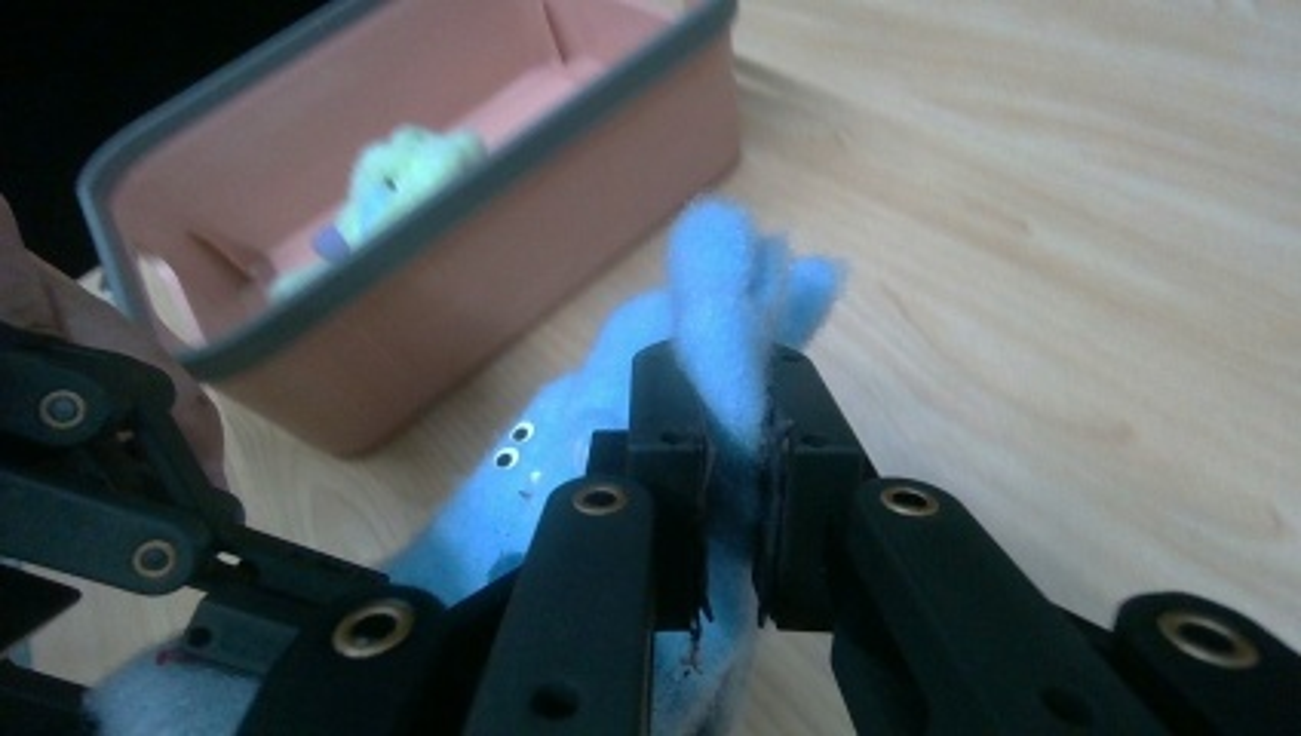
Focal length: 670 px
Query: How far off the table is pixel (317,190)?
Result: about 16 mm
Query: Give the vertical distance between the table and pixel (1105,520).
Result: about 0 mm
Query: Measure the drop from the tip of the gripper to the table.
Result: about 118 mm
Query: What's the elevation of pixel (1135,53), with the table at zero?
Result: about 0 mm
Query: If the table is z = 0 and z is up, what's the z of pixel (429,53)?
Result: about 43 mm
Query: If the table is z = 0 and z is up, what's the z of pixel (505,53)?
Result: about 20 mm
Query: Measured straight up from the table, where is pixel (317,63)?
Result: about 69 mm
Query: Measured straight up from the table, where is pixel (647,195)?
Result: about 24 mm
